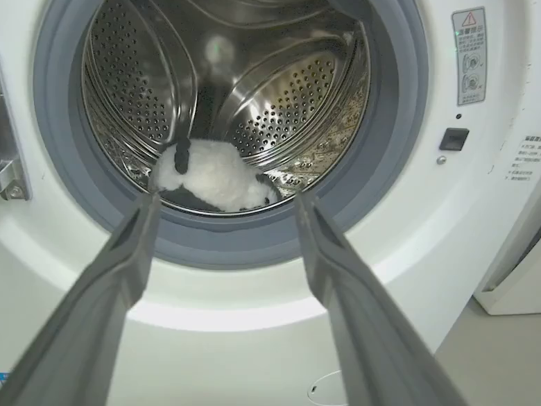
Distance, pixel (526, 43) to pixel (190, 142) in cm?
Approx. 40.3 cm.
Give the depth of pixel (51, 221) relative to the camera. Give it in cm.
Approx. 32.0 cm.
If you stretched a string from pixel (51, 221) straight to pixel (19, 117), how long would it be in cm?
Approx. 10.9 cm.
